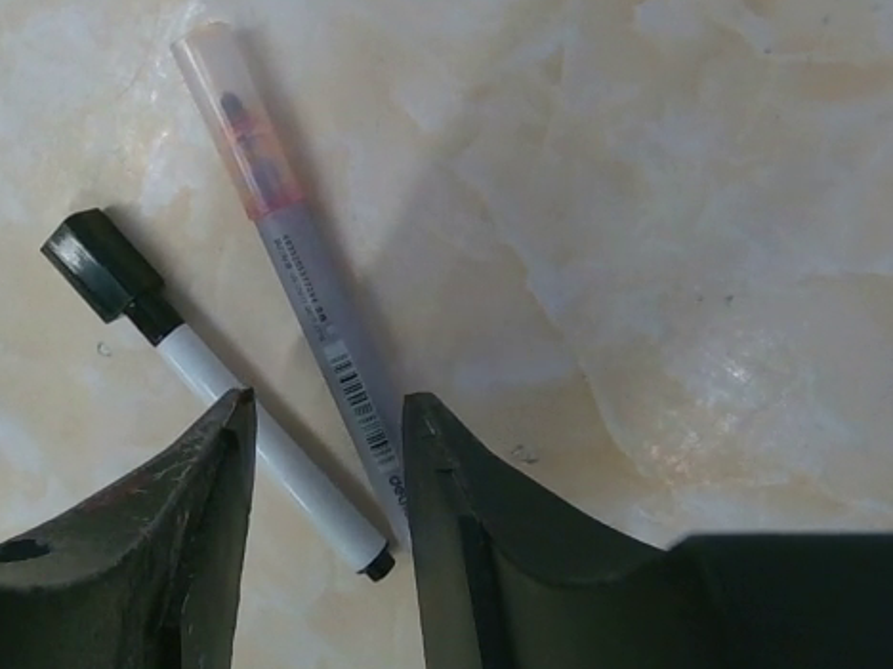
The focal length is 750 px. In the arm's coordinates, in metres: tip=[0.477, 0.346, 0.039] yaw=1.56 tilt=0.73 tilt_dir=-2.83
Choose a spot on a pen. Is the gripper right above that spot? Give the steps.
Pen: at (208, 56)
Going straight down, the gripper lands at: (342, 380)
Gap right in the image ~ -0.027 m
Gap up in the image ~ 0.065 m
Image right, in the arm's axes = (cos(yaw), sin(yaw)) = (cos(1.56), sin(1.56)) = (0.011, 1.000)
Image up, in the arm's axes = (-sin(yaw), cos(yaw)) = (-1.000, 0.011)
Move = gap right * image right + gap up * image up = -0.027 * (0.011, 1.000) + 0.065 * (-1.000, 0.011) = (-0.065, -0.026) m
Target = tip + move = (0.477, 0.346) + (-0.065, -0.026) = (0.412, 0.320) m
Distance to move = sqrt((-0.065)**2 + (-0.026)**2) = 0.070 m
Lined up (within 0.02 m)? 0.070 >= 0.02, so no
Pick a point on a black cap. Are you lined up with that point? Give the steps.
Black cap: at (90, 250)
Going straight down, the gripper lands at: (342, 380)
Gap right in the image ~ -0.055 m
Gap up in the image ~ 0.025 m
Image right, in the arm's axes = (cos(yaw), sin(yaw)) = (cos(1.56), sin(1.56)) = (0.011, 1.000)
Image up, in the arm's axes = (-sin(yaw), cos(yaw)) = (-1.000, 0.011)
Move = gap right * image right + gap up * image up = -0.055 * (0.011, 1.000) + 0.025 * (-1.000, 0.011) = (-0.026, -0.055) m
Target = tip + move = (0.477, 0.346) + (-0.026, -0.055) = (0.451, 0.291) m
Distance to move = sqrt((-0.026)**2 + (-0.055)**2) = 0.061 m
Lined up (within 0.02 m)? 0.061 >= 0.02, so no
